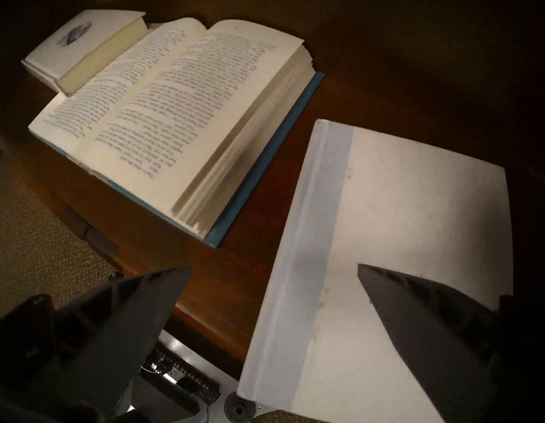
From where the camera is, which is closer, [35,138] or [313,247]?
[313,247]

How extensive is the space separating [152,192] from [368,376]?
7.98 inches

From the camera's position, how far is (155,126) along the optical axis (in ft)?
0.670

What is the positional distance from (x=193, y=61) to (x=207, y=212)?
161 millimetres

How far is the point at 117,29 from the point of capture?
0.919ft

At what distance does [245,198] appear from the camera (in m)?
0.226

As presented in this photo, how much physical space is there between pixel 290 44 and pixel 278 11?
0.041m

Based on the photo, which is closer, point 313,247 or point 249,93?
point 313,247

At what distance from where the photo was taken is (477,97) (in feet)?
0.678

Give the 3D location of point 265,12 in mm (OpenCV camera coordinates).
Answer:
(-8, -225, 250)

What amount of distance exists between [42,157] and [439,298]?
0.407 m

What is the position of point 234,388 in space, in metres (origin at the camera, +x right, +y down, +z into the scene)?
(-0.119, 0.556, 0.732)

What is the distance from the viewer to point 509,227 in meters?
0.185

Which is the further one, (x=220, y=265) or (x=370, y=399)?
(x=220, y=265)

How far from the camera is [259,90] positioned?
0.223 metres

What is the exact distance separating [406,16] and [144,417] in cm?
100.0

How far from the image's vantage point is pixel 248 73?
0.230 m

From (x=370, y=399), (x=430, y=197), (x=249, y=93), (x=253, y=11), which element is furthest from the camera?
(x=253, y=11)

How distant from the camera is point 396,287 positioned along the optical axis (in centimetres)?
8.7

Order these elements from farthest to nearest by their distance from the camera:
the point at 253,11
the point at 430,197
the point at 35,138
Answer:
1. the point at 35,138
2. the point at 253,11
3. the point at 430,197

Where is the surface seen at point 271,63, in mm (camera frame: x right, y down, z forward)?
(-1, -148, 236)

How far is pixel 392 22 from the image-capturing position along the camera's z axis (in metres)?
0.196

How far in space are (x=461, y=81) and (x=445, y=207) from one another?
0.421 ft
